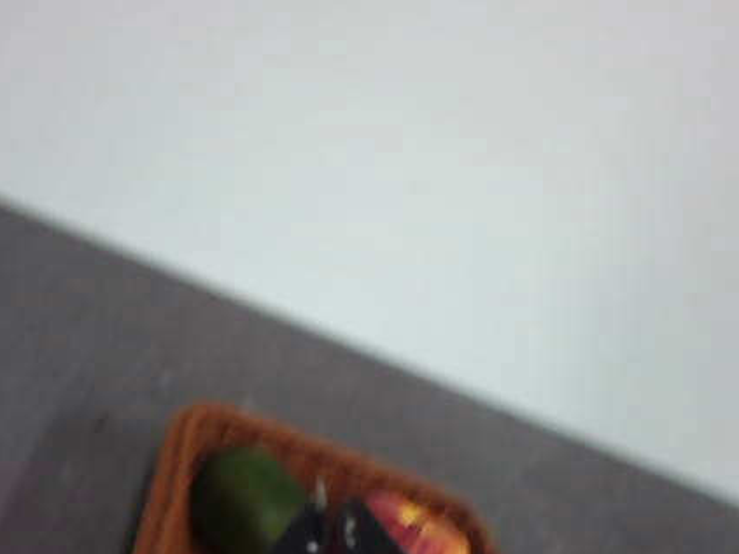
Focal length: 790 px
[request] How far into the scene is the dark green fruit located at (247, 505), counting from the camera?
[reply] The depth is 0.388 meters.
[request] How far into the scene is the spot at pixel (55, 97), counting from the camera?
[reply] The depth is 0.677 meters.
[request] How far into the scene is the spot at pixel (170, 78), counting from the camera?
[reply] The depth is 0.679 meters.
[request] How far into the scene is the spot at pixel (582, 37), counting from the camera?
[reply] The depth is 0.696 meters.
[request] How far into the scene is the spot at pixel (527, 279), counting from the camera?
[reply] The depth is 0.778 meters.
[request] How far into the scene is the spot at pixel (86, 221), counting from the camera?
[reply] The depth is 0.722 meters.
